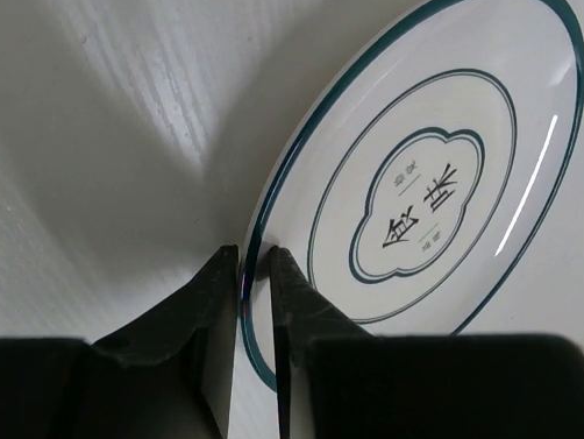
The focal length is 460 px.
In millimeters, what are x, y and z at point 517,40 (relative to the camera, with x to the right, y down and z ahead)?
(84, -67, 170)

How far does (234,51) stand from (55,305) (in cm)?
8.5

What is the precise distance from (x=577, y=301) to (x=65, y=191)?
43.8cm

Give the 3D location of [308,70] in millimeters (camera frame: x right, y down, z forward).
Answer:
(5, -43, 129)

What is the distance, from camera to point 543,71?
19.2 centimetres

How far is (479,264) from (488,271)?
0.054 feet

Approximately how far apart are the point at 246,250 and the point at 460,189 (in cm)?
10.6

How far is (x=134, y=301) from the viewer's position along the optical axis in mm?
136

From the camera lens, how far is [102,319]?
13.3 cm

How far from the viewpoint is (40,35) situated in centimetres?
9.1

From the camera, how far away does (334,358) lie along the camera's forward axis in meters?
0.033

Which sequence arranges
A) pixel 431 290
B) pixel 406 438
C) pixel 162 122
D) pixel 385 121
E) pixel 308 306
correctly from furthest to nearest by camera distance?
pixel 431 290, pixel 385 121, pixel 162 122, pixel 308 306, pixel 406 438

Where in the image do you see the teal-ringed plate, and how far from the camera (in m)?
[424,195], 0.188 m

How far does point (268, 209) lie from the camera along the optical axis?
0.469ft

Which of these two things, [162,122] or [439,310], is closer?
[162,122]

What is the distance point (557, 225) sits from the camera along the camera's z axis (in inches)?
11.68

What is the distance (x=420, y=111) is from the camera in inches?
6.29

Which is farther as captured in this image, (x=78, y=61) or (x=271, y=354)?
(x=271, y=354)
